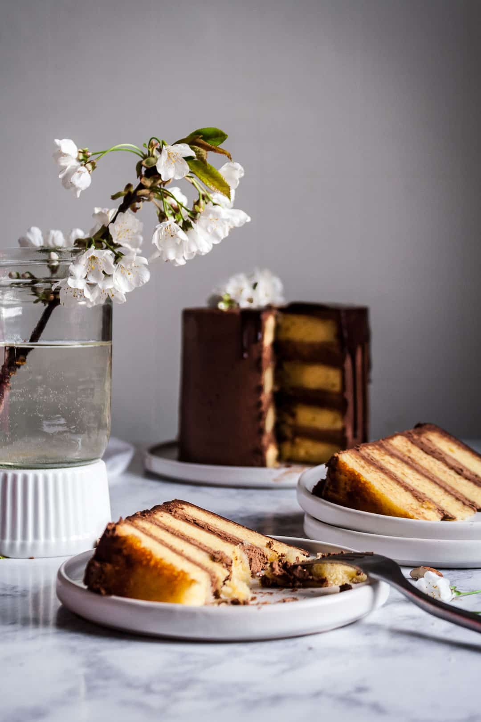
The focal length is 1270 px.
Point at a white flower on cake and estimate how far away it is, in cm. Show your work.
Position in the image: (249, 291)
Edges: (209, 298), (282, 286)
Span in the image = sqrt((282 - 209)^2 + (298 - 286)^2) = 74 px
Real span: about 6.6 cm
Distance = focal length * real span / span in the image = 1270 * 6.6 / 74 = 113.3 cm
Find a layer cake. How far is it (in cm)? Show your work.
Position in the image: (181, 556)
Edges: (88, 562), (307, 554)
Span in the image = sqrt((307 - 88)^2 + (562 - 554)^2) = 219 px
Real span: about 11.5 cm
Distance = focal length * real span / span in the image = 1270 * 11.5 / 219 = 66.7 cm
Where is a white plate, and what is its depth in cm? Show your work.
Position in the image: (223, 617)
Edges: (62, 603), (379, 605)
Span in the image = sqrt((379 - 62)^2 + (605 - 603)^2) = 317 px
Real span: about 15.8 cm
Distance = focal length * real span / span in the image = 1270 * 15.8 / 317 = 63.3 cm
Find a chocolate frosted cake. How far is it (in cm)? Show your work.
Position in the image: (273, 383)
Edges: (181, 402), (368, 363)
Span in the image = sqrt((368 - 181)^2 + (402 - 363)^2) = 191 px
Real span: about 17.3 cm
Distance = focal length * real span / span in the image = 1270 * 17.3 / 191 = 115.0 cm
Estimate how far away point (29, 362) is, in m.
0.783
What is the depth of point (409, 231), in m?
1.367
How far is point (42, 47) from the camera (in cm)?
131.8
